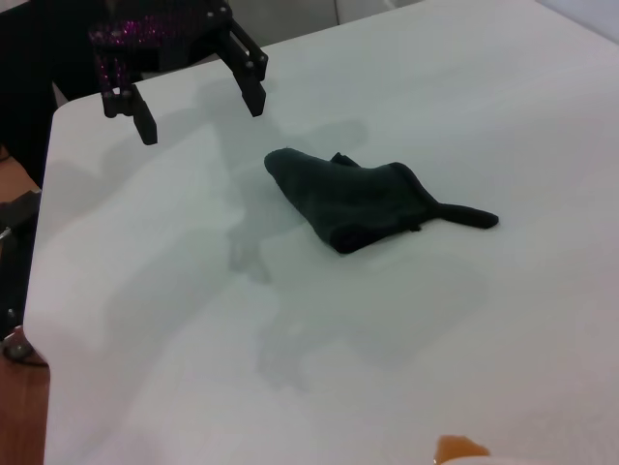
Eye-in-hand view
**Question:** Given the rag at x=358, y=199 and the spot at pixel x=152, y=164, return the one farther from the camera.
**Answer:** Probably the spot at pixel x=152, y=164.

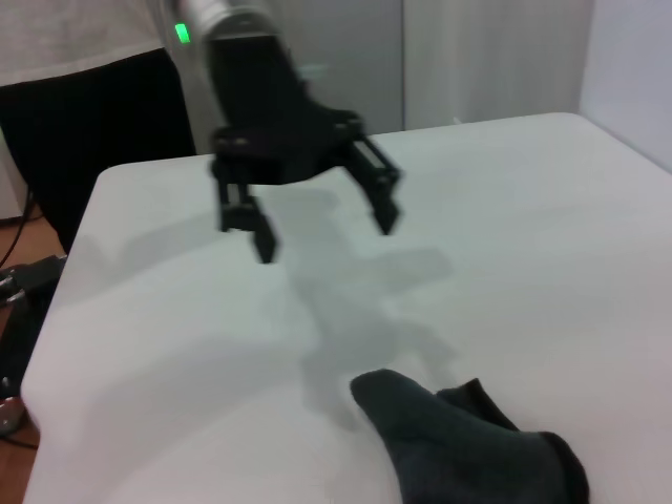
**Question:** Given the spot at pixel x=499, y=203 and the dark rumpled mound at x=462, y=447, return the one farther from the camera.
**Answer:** Probably the spot at pixel x=499, y=203.

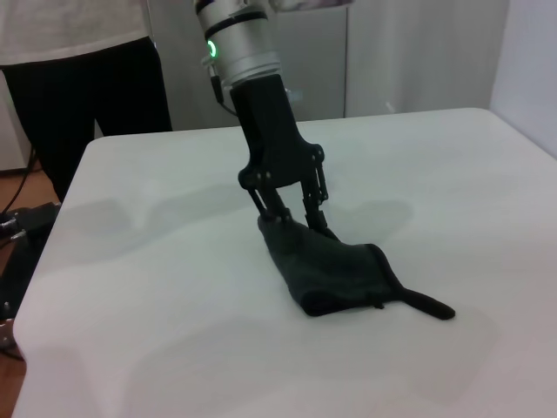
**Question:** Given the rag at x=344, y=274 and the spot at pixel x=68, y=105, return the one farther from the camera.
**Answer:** Probably the spot at pixel x=68, y=105.

